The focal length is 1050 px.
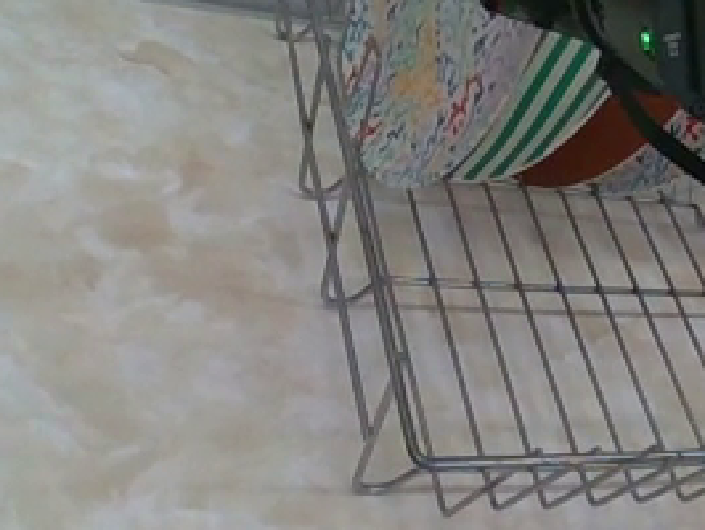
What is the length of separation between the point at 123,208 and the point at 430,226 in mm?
174

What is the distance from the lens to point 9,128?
57.5 cm

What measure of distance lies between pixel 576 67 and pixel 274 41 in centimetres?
26.9

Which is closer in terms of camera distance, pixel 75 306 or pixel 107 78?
pixel 75 306

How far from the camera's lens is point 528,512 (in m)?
0.496

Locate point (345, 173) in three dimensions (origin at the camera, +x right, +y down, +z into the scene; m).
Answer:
(-0.003, -0.054, 0.622)

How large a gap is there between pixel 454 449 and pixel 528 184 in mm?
189

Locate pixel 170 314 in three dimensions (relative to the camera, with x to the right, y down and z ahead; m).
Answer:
(-0.088, 0.024, 0.521)

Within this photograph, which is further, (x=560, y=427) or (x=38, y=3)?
(x=38, y=3)

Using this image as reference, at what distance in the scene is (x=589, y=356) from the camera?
22.67 inches

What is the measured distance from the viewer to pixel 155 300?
20.60 inches

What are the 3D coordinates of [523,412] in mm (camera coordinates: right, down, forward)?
(89, 76, 536)

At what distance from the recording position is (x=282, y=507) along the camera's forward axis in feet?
1.526

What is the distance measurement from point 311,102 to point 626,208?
0.710ft

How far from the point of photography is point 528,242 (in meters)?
0.628

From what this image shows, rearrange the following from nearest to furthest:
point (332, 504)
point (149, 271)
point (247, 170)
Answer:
point (332, 504)
point (149, 271)
point (247, 170)

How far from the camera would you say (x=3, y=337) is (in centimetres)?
48.6

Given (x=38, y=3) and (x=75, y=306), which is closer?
(x=75, y=306)

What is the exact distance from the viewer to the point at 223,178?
59.4 centimetres

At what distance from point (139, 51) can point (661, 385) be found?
36.9cm

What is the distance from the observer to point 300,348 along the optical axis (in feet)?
1.732

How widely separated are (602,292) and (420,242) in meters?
0.114

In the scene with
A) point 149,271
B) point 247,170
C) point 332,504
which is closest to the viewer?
point 332,504
